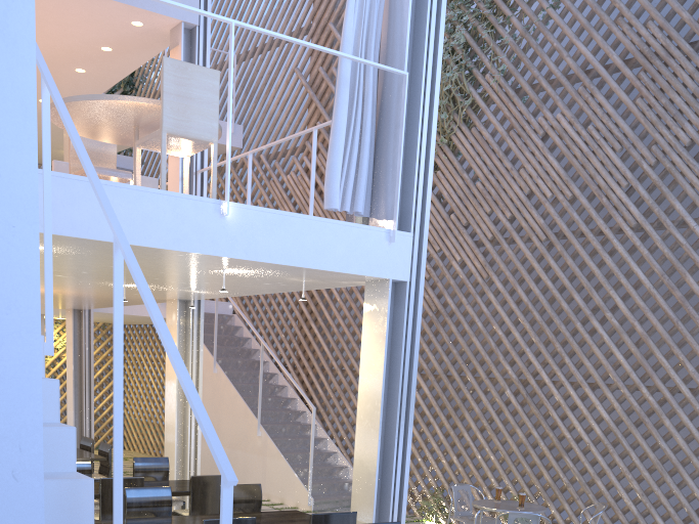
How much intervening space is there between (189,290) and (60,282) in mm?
603

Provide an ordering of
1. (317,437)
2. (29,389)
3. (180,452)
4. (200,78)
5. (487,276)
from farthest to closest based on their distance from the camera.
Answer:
1. (317,437)
2. (487,276)
3. (180,452)
4. (200,78)
5. (29,389)

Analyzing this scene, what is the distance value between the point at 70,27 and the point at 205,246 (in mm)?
2689

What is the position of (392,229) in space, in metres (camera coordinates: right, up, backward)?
(0.15, 0.10, -3.19)

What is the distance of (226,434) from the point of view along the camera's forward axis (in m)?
6.05

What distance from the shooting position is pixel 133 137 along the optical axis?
138 inches

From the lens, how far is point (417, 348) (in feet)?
10.6

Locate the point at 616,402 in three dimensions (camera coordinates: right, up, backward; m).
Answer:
(1.37, -0.70, -4.39)

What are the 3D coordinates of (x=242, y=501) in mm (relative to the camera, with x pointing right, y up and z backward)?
(-444, -952, -3392)

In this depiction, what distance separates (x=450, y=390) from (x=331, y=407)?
115 cm

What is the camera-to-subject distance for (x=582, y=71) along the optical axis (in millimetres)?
4931

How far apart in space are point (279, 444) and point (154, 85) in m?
4.48

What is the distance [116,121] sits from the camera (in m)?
3.30

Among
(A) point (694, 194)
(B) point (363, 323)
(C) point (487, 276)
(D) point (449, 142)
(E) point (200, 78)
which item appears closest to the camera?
(E) point (200, 78)

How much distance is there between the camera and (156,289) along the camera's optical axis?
13.6 feet

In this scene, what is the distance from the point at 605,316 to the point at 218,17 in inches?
104

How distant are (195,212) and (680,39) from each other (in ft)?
9.12

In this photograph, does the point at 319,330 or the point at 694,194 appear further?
the point at 319,330

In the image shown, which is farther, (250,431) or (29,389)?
(250,431)

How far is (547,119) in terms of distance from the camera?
5122mm

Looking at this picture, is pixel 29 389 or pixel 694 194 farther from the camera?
pixel 694 194

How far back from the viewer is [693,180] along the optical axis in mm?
4328

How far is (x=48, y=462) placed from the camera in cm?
166
